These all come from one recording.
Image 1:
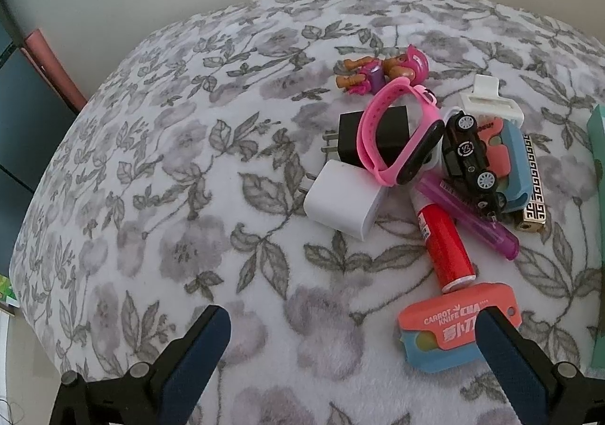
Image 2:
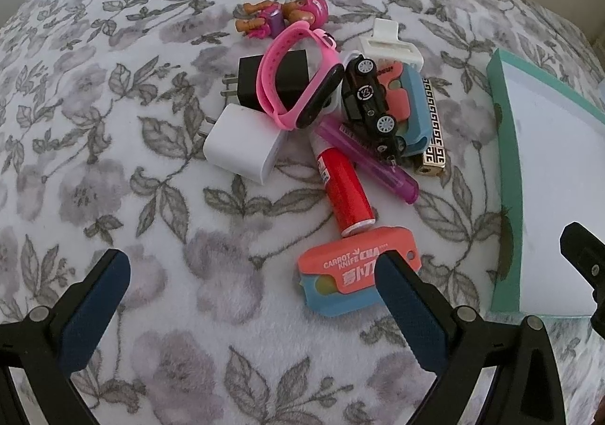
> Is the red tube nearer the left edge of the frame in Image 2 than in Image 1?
Yes
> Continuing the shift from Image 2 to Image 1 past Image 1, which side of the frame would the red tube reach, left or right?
Right
